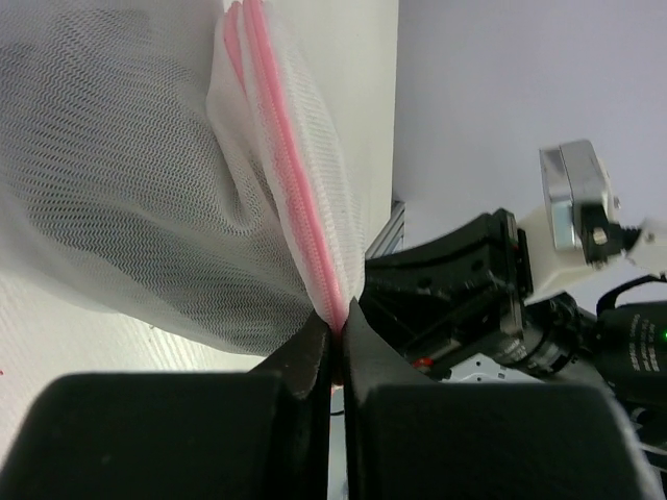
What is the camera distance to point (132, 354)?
24.4 centimetres

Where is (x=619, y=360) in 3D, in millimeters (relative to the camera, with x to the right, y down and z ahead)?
(153, 60, 221)

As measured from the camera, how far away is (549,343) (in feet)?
0.80

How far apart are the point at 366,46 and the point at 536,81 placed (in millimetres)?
276

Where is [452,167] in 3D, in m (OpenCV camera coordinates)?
(0.195, -0.146, 0.703)

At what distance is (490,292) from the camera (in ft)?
0.71

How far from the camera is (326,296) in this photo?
0.11 metres

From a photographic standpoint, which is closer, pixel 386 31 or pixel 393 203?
pixel 386 31

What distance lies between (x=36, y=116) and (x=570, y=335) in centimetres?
28.5

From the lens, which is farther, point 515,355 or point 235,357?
point 235,357

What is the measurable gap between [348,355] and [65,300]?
17.3 cm

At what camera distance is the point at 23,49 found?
0.14 meters

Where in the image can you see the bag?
[126,208]

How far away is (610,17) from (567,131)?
14.8cm

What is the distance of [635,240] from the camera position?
0.18 meters

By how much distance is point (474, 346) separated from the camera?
236 millimetres

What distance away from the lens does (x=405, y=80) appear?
65.2 cm
